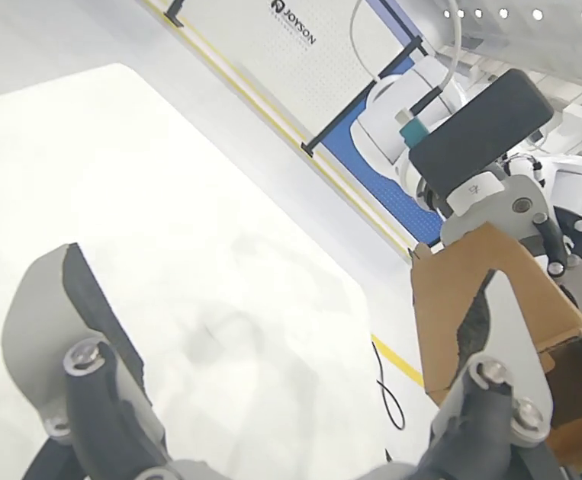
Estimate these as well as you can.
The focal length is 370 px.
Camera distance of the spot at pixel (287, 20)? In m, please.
2.716 m
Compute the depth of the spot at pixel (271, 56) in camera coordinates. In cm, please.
287.1 cm
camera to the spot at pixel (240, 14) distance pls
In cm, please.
274.3 cm
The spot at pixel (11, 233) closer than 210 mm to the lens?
no
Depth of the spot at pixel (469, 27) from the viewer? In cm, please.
651.2 cm
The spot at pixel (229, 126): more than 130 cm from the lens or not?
yes
